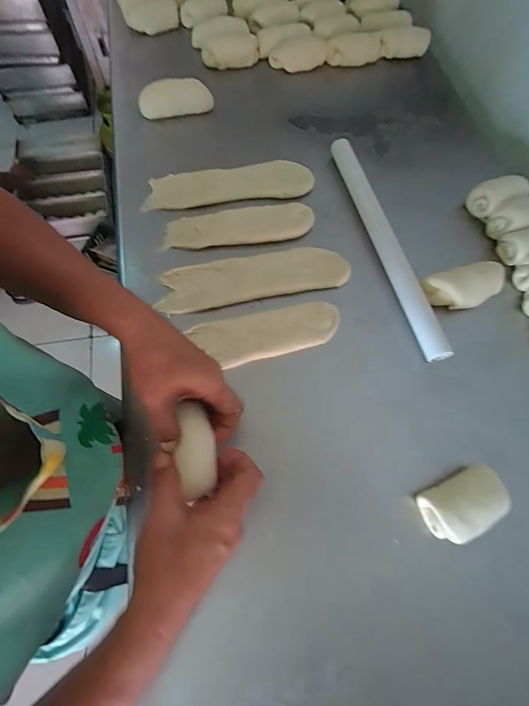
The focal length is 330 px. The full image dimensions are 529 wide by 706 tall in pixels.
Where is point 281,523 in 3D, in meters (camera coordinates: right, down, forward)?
(0.021, 0.218, 0.416)

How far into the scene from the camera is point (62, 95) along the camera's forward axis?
1805 millimetres

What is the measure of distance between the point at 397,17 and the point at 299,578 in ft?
3.530

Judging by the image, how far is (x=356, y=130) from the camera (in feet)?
2.118

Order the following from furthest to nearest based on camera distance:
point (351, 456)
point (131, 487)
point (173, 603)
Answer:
point (351, 456), point (131, 487), point (173, 603)

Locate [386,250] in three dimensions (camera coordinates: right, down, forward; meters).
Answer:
(0.187, -0.157, 0.500)

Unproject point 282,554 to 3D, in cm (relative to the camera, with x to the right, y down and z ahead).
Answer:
(2.2, 24.5, 39.6)

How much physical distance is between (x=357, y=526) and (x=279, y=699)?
0.594ft

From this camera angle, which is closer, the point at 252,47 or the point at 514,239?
the point at 514,239

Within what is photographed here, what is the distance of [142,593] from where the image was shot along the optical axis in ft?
0.738

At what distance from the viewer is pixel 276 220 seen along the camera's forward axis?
51.4 centimetres

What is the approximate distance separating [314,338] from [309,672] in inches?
14.15

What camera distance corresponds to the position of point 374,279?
49.9 centimetres

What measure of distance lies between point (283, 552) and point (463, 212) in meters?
0.606

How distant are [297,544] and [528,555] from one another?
0.881 ft

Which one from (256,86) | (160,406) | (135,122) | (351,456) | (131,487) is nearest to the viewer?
(160,406)

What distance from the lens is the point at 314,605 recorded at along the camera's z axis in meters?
0.365

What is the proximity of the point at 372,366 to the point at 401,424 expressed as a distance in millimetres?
86

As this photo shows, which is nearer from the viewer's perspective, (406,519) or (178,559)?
(178,559)

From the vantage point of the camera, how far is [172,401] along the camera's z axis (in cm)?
28.8

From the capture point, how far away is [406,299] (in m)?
0.475

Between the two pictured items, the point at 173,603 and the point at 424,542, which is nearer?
the point at 173,603

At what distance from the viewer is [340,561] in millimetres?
391
